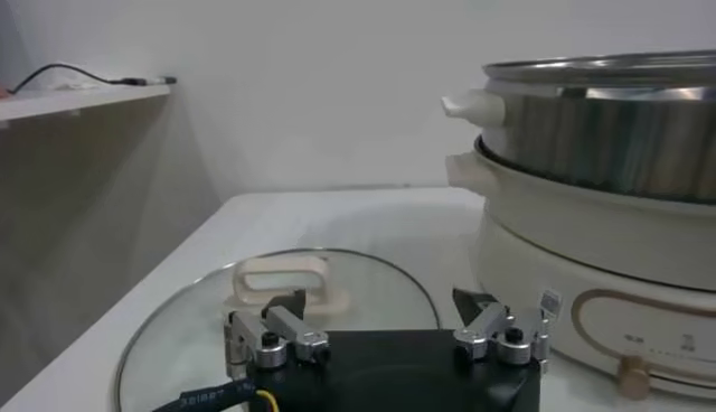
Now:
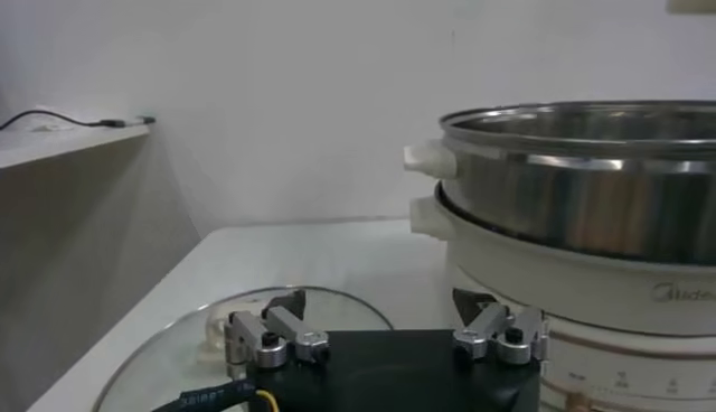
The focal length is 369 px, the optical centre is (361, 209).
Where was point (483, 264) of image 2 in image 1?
[529, 218]
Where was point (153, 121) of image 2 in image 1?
[175, 81]
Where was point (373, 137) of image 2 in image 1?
[400, 98]
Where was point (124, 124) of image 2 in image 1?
[146, 83]
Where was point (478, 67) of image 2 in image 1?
[515, 23]
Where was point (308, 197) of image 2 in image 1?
[331, 162]
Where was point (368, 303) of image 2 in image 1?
[396, 265]
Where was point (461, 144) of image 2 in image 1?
[510, 86]
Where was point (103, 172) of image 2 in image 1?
[125, 135]
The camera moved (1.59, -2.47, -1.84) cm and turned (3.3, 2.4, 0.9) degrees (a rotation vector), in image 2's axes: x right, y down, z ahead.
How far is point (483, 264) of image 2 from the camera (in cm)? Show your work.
In image 1: (529, 218)
Lens distortion: small
Corrected for the turn = (529, 218) rotated by (-3.3, -2.4, -0.9) degrees = (511, 236)
Shift in x = 511 - 483 = 28 px
Pixels from centre = 511 - 361 = 150 px
Depth = (focal length * move right - pixels from centre * move ahead) / shift = (369 * 1.59 - 150 * (-1.84)) / 28 = (586.71 - (-276)) / 28 = 862.71 / 28 = 30.8 cm
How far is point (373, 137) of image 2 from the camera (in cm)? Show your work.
In image 1: (400, 98)
Lens distortion: small
Corrected for the turn = (400, 98) rotated by (-3.3, -2.4, -0.9) degrees = (382, 121)
Shift in y = 121 - 137 = -16 px
Pixels from centre = 121 - 209 = -88 px
Depth = (focal length * move down - pixels from centre * move ahead) / shift = (369 * (-2.47) - (-88) * (-1.84)) / (-16) = (-911.43 - 161.92) / (-16) = -1073.35 / (-16) = 67.1 cm
